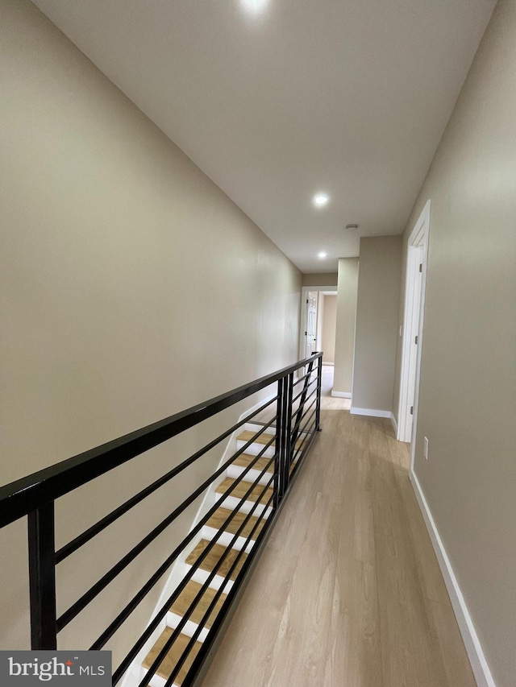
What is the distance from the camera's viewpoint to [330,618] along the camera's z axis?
124 centimetres

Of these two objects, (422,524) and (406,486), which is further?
(406,486)

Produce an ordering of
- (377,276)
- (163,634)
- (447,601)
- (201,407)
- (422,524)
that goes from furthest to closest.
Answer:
1. (377,276)
2. (163,634)
3. (422,524)
4. (447,601)
5. (201,407)

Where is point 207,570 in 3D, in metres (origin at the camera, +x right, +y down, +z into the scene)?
(-0.40, 1.81, 2.35)

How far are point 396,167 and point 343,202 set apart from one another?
680 mm

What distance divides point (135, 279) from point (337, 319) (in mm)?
4078

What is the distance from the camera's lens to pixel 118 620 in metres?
0.69

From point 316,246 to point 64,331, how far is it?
3878mm

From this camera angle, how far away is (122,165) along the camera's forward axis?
1.63 meters

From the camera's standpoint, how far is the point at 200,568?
2.39m

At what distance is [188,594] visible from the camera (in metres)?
2.23

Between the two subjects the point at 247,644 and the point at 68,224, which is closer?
the point at 247,644

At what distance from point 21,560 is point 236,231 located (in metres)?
2.92

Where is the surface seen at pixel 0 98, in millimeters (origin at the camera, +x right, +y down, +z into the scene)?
(-939, -893, 1075)

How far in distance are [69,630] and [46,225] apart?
199 cm

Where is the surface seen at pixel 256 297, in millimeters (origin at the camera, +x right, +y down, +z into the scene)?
(-15, -585, 3752)

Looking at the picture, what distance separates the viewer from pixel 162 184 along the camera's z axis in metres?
1.95

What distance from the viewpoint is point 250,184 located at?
263cm

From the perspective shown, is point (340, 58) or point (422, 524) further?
point (422, 524)

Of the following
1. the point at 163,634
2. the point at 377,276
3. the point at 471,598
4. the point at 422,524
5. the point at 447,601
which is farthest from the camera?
the point at 377,276

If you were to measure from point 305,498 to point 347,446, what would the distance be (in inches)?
43.7

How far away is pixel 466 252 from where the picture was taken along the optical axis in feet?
4.43

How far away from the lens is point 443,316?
1.64m
